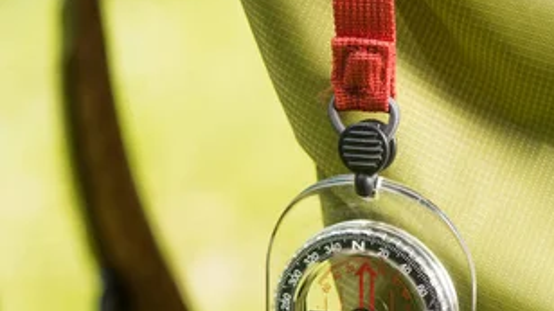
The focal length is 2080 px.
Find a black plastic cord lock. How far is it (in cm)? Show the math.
Pixel: (366, 148)
Endpoints: (366, 119), (369, 196)
Apparent span = √((369 − 366)² + (196 − 119)²) = 77 px
Real span ≈ 1.9 cm
Depth = focal length × real span / apparent span = 2080 × 1.9 / 77 = 51.3 cm
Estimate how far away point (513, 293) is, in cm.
53.7
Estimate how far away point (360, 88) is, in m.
0.520
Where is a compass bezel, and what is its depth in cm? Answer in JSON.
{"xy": [414, 277], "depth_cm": 52.5}
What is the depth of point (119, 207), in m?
0.784
